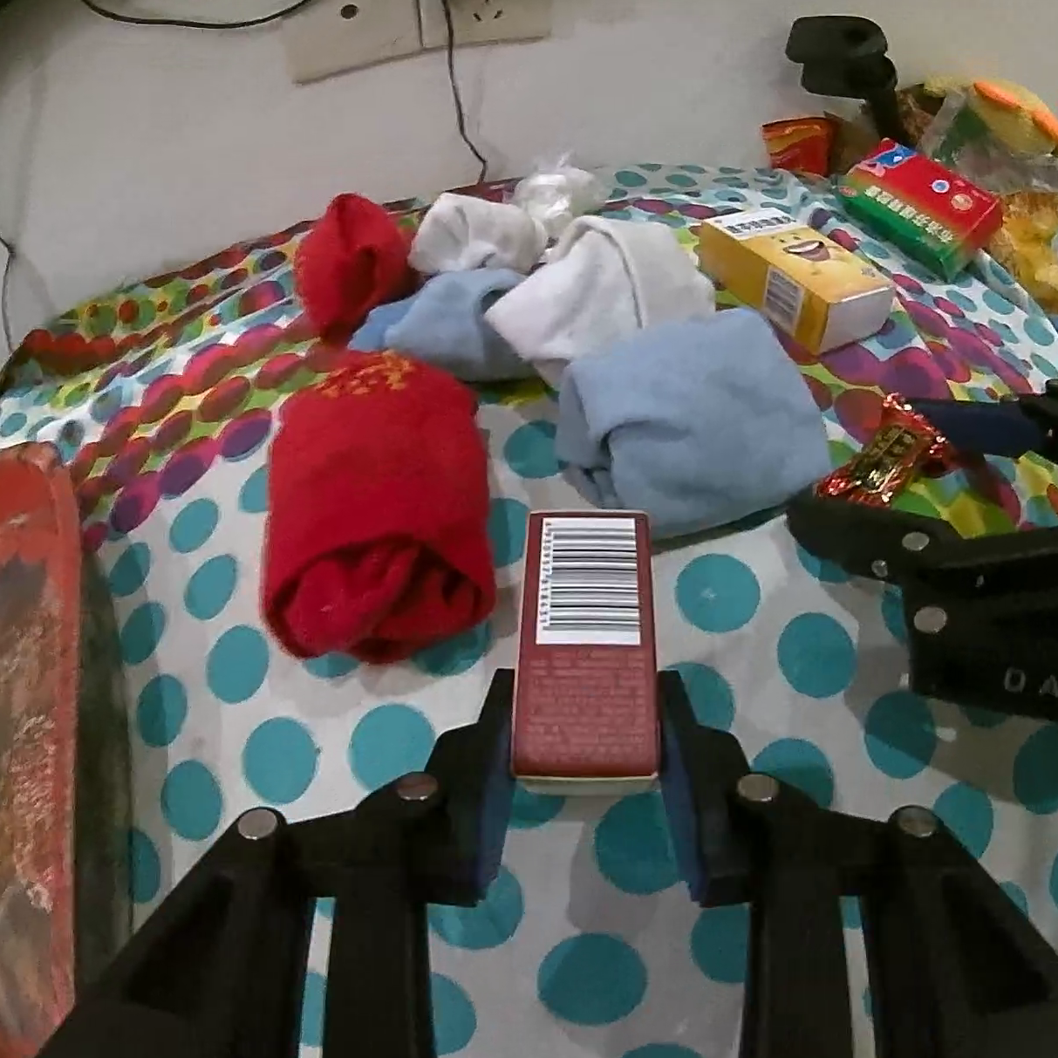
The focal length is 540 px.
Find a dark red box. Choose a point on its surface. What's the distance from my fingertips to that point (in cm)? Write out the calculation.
Where the fingertips would meet: at (584, 679), depth ≈ 13.1 cm
Dark red box: at (587, 661), depth ≈ 10.6 cm
Ahead = object depth − fingertip depth = 10.6 − 13.1 = -2.5 cm
Right of the fingertips ≈ 0.1 cm
Down from the fingertips ≈ -1.0 cm
Distance = √(ahead² + right² + down²) = √((-2.5)² + 0.1² + (-1.0)²) = 2.7 cm
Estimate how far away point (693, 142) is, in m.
0.34
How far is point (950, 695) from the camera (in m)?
0.09
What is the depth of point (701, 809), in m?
0.07
